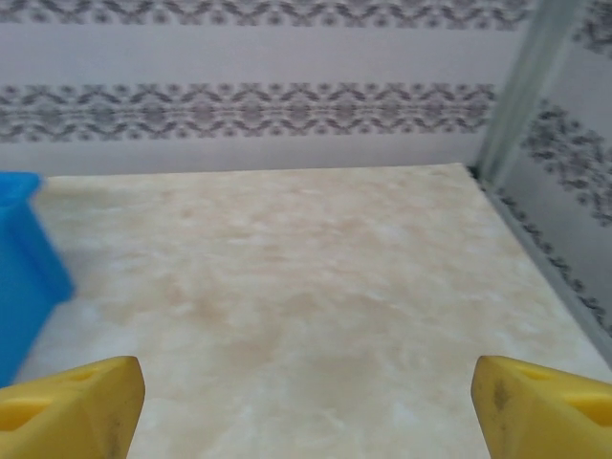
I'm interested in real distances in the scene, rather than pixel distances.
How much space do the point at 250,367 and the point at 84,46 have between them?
0.376 meters

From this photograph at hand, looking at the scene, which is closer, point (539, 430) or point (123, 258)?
point (539, 430)

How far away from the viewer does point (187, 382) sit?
0.944 feet

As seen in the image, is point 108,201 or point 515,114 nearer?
point 108,201

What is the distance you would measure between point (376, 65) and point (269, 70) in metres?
0.129

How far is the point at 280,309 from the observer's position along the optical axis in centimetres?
34.0

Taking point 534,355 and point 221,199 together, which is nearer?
point 534,355

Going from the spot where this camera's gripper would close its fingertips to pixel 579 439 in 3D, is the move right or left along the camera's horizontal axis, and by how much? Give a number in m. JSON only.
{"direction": "right", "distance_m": 0.043}

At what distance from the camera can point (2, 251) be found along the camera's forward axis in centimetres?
25.5

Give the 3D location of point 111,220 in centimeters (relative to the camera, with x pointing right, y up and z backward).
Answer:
(-21.7, 1.5, -41.6)

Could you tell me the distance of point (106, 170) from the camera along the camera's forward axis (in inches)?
19.49

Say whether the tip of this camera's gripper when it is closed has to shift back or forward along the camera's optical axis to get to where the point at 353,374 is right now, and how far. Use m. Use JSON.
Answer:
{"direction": "forward", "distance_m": 0.206}

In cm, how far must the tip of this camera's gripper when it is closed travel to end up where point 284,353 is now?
22.6

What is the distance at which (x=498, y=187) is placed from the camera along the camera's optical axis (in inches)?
21.77

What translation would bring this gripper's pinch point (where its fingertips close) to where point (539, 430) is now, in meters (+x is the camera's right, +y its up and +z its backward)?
(0.043, -0.001, 0.024)

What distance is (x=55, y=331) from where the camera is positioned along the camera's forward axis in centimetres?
31.4

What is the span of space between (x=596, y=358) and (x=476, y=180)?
30.6 centimetres

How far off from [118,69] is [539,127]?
510mm

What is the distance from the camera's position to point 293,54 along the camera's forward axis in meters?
0.431

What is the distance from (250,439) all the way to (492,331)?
22.5 cm

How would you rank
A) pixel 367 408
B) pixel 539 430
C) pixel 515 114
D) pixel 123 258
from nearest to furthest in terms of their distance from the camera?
pixel 539 430, pixel 367 408, pixel 123 258, pixel 515 114

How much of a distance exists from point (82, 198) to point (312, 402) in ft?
1.165

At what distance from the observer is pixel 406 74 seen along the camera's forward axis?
462mm

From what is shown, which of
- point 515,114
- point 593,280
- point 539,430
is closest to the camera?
point 539,430

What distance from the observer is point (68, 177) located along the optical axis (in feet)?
1.541

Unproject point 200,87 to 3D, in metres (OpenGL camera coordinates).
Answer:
(-0.125, 0.173, -0.442)

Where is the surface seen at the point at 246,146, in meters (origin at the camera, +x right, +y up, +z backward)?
(-0.080, 0.115, -0.500)
